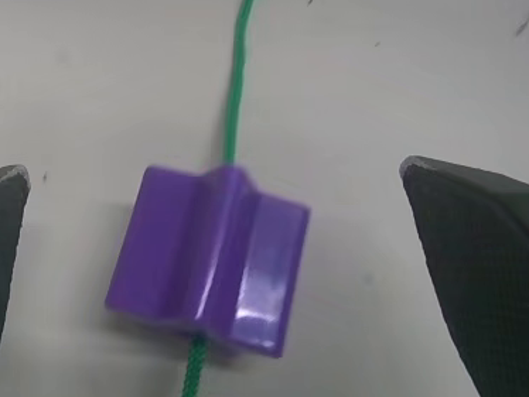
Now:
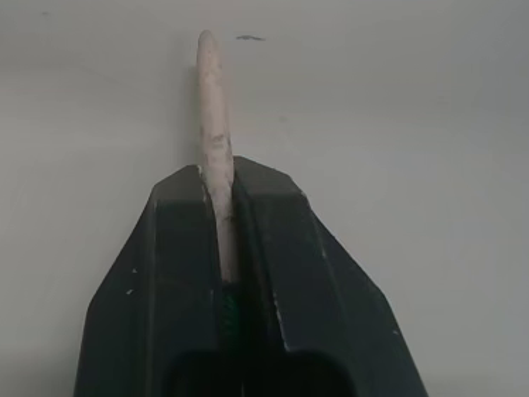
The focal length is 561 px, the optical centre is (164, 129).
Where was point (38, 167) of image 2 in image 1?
out of view
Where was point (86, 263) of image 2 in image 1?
out of view
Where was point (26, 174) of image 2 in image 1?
out of view
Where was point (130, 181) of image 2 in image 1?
out of view
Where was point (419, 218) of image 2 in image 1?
out of view
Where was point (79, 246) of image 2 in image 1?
out of view
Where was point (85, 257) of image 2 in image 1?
out of view
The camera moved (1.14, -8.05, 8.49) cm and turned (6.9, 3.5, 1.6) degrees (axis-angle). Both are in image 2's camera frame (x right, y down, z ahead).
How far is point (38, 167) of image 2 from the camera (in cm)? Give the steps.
Same point in image 1: out of view, so can't triangulate
Depth ~ 10.5 cm
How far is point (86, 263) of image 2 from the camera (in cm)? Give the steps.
Same point in image 1: out of view, so can't triangulate
Depth ~ 9.4 cm
